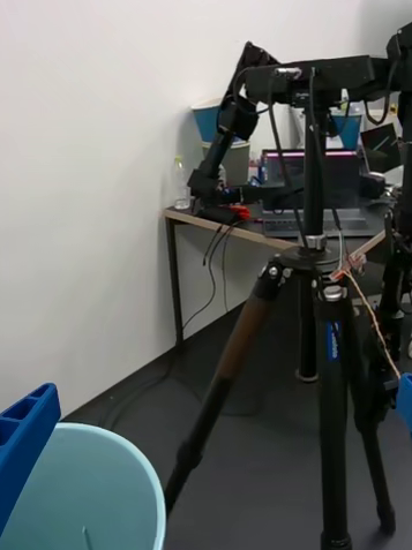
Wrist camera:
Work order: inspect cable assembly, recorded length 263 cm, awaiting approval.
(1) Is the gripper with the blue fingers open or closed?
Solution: The gripper is open.
(2) 2 m — is the spot at pixel column 308, row 202 closer than that to the camera? Write 1 for yes and 0 for no.
Solution: 1
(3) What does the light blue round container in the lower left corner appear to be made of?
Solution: It appears to be made of plastic.
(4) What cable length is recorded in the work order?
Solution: 263 cm
(5) How far away from the viewer does the spot at pixel column 254, row 144 sit in m?
Solution: 2.10 m
(6) Which is further into the scene, the black tripod at column 321, row 353 or the spot at pixel column 204, row 196?
Solution: The spot at pixel column 204, row 196
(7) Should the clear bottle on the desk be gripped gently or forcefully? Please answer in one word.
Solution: Gently
(8) Compare the spot at pixel column 35, row 21 with the spot at pixel column 97, row 186: which one is closer to the camera?
Solution: The spot at pixel column 35, row 21
